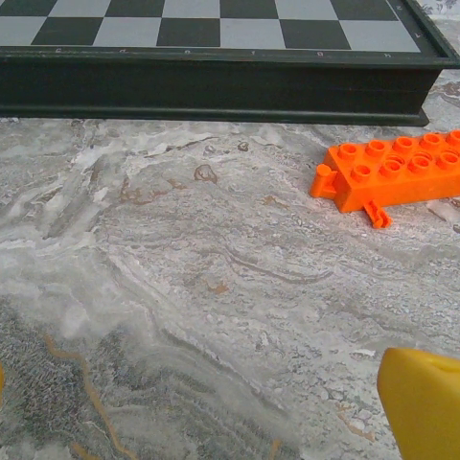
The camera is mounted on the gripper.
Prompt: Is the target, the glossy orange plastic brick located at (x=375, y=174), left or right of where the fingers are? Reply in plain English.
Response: The glossy orange plastic brick located at (x=375, y=174) lies to the gripper's right.

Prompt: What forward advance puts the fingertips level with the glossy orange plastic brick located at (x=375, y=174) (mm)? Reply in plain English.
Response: Along the gripper's pointing direction, the glossy orange plastic brick located at (x=375, y=174) lies ahead of the fingertips by 118 mm.

